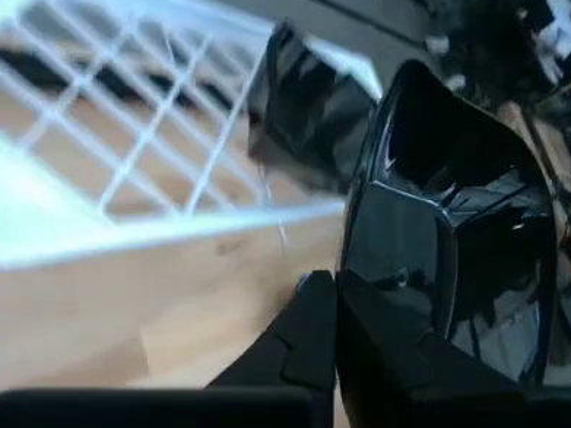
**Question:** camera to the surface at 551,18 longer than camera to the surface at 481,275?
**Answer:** Yes.

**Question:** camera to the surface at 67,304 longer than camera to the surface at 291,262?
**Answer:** No.

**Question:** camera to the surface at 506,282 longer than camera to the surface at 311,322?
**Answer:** Yes.

